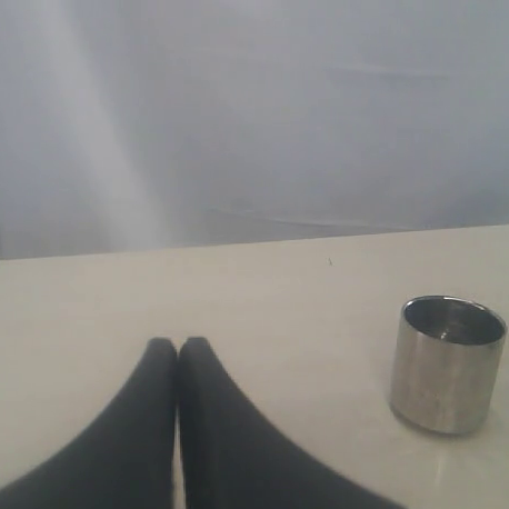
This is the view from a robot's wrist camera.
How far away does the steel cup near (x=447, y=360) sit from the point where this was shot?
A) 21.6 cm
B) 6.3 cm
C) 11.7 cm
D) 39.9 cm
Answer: D
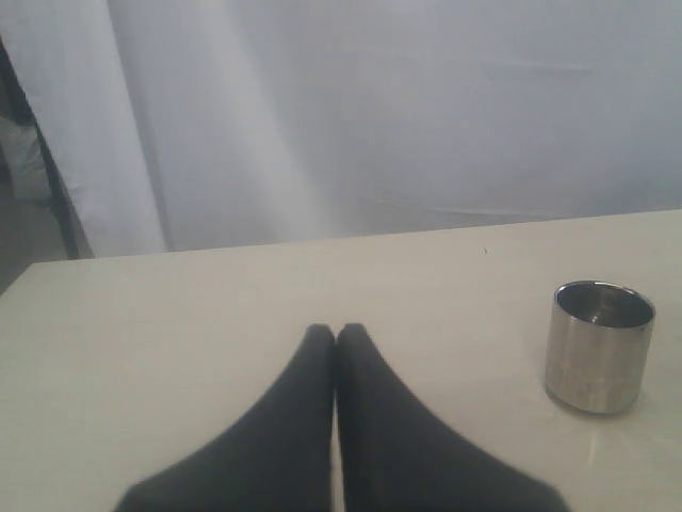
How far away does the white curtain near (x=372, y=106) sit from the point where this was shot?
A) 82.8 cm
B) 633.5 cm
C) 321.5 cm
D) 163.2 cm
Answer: A
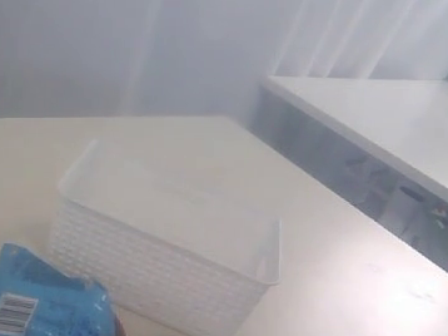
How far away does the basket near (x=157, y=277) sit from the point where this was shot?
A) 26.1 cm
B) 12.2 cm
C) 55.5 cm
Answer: C
